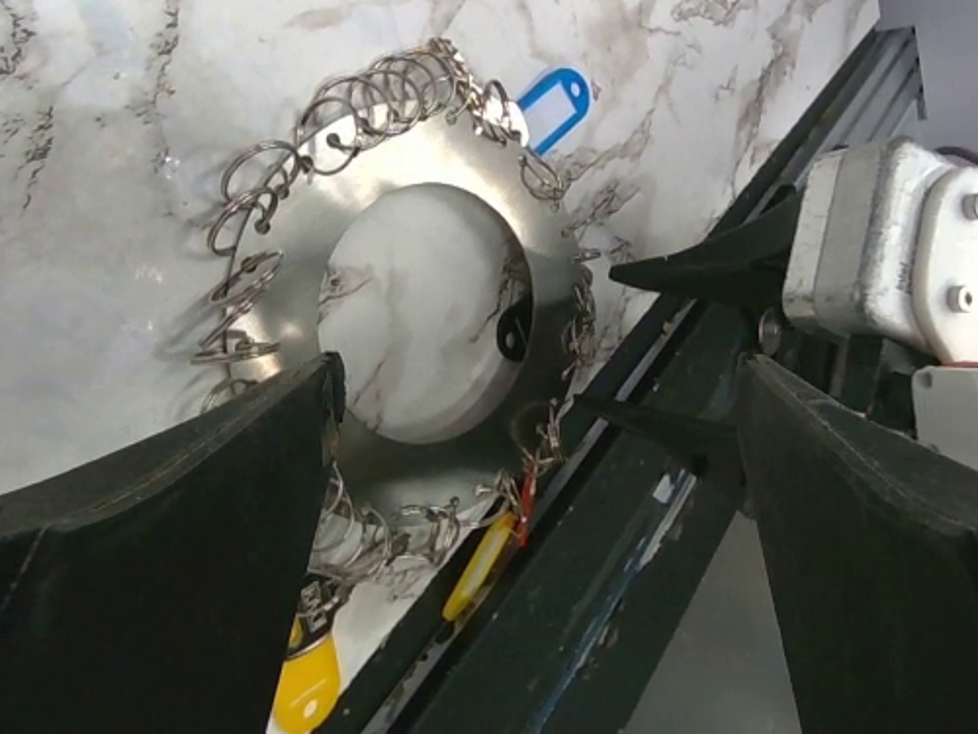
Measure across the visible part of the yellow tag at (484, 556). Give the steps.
Actual size ≈ 4.6 cm
Endpoints: (448, 619), (511, 513)
Size in pixels = √((511 − 448)² + (619 − 513)²) = 123 px
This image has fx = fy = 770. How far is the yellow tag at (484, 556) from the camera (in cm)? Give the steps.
Depth = focal length × actual size / size in pixels = 770 × 4.6 / 123 = 28.8 cm
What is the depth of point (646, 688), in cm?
38.6
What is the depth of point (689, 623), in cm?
41.9
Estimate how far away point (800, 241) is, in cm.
16.8
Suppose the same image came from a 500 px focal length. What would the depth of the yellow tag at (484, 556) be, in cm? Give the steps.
Depth = focal length × actual size / size in pixels = 500 × 4.6 / 123 = 18.7 cm
